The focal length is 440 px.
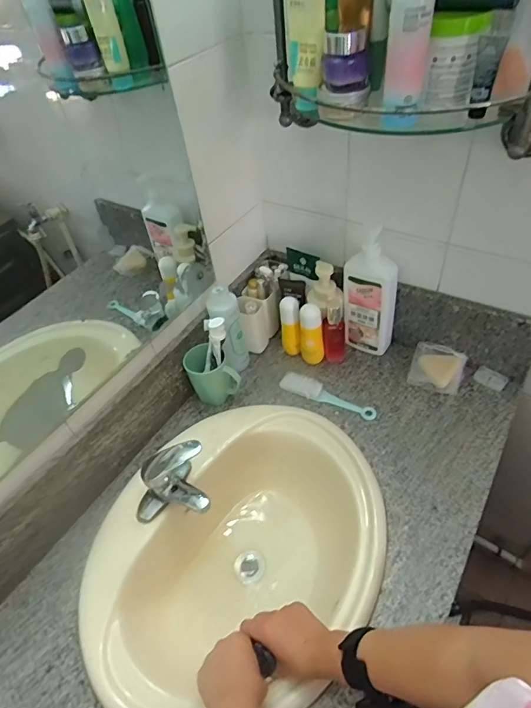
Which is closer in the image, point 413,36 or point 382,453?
point 413,36

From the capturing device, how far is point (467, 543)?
670mm

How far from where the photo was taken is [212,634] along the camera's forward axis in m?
0.702

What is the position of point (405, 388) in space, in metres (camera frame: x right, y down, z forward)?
(0.282, 0.069, 0.878)

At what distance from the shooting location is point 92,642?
24.54 inches

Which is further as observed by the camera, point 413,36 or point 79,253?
point 79,253

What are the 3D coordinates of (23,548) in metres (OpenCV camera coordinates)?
(-0.386, 0.310, 0.696)

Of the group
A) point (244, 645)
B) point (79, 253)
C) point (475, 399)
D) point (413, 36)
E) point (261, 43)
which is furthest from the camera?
point (79, 253)

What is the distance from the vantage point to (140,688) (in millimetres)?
588

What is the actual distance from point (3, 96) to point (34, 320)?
1.895ft

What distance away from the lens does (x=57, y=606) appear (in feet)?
2.224

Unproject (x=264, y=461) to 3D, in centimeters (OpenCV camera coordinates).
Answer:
(-0.2, 20.6, 83.5)

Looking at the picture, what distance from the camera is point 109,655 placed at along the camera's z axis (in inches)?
23.91

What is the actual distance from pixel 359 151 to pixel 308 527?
0.668 m

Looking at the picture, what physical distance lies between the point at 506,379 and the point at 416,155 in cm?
45.6

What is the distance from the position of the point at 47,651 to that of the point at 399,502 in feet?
1.896

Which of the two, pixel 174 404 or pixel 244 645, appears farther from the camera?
pixel 174 404

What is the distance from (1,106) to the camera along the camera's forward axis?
1161 millimetres

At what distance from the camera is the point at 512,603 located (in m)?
1.227

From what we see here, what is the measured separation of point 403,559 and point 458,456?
0.211 metres

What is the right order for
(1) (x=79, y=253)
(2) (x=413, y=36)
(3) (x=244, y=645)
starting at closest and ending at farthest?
(2) (x=413, y=36) → (3) (x=244, y=645) → (1) (x=79, y=253)

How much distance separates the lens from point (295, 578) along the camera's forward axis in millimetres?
766

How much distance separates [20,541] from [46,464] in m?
0.130
